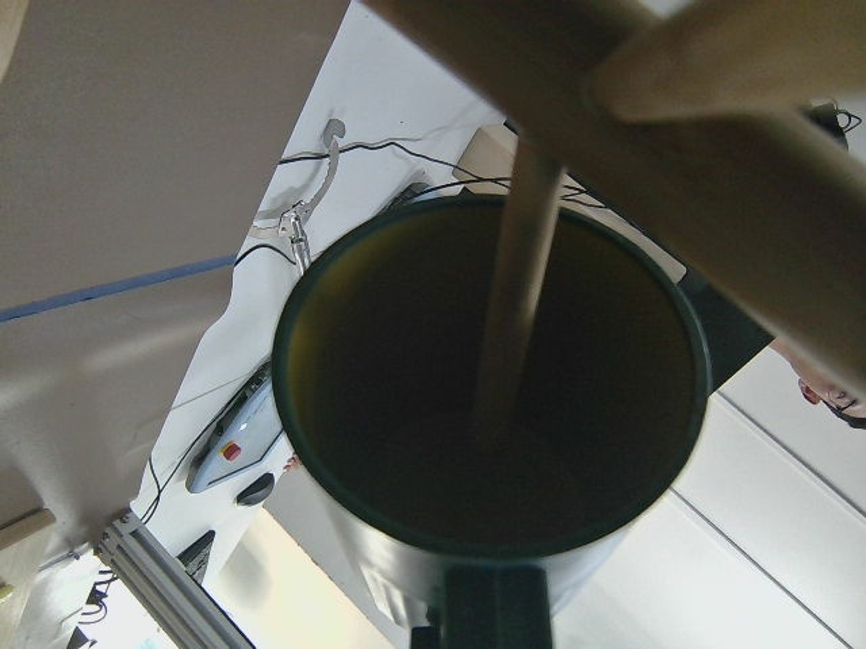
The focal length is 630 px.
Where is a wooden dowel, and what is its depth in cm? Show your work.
Position in the image: (528, 226)
Edge pixels: (492, 290), (538, 300)
Span in the image = √((538 - 492)² + (300 - 290)²) = 47 px
Physical span ≈ 1.0 cm
Depth = focal length × physical span / span in the image = 630 × 1.0 / 47 = 13.4 cm
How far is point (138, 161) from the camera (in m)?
0.359
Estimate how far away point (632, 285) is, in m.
0.128
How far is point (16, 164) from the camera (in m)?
0.300
